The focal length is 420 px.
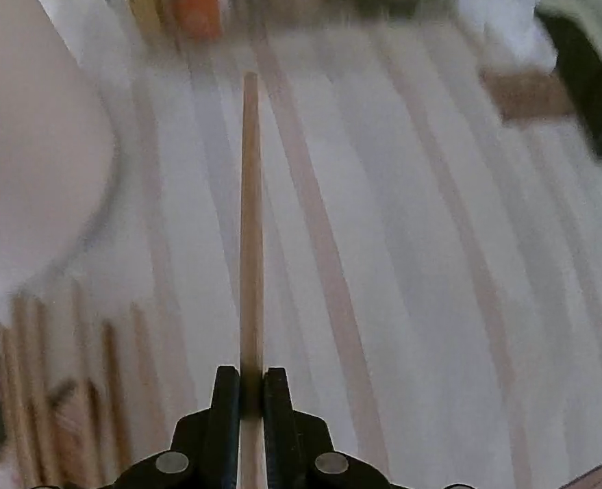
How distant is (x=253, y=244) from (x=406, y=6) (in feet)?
0.785

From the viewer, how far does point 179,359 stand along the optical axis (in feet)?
0.656

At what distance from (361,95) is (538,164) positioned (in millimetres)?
127

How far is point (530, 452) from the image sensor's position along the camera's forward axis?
0.618 feet

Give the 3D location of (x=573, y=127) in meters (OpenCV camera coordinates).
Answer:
(0.207, -0.090, 0.260)

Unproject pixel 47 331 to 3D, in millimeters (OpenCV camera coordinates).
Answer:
(-140, 48, 201)

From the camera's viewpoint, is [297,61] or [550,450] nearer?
[550,450]

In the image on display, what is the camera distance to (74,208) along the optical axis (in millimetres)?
181

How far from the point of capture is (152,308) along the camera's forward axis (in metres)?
0.208

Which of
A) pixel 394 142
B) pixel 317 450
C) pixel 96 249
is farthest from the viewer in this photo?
pixel 394 142

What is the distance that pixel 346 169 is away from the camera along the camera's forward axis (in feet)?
0.780

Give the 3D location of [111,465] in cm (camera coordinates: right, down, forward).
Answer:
(-9.5, 11.3, 17.9)

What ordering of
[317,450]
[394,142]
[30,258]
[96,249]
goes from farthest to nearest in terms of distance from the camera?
[394,142]
[96,249]
[30,258]
[317,450]

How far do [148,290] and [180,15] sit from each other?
0.178 metres

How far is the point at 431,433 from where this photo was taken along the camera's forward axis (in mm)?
192

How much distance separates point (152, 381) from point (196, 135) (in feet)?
0.473

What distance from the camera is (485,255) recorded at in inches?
8.83

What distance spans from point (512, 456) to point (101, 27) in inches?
16.05

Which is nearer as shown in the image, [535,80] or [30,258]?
[30,258]

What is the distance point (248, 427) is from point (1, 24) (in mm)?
155

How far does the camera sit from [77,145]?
0.169m

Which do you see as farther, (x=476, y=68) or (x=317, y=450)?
(x=476, y=68)

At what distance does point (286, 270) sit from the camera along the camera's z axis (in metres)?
0.217
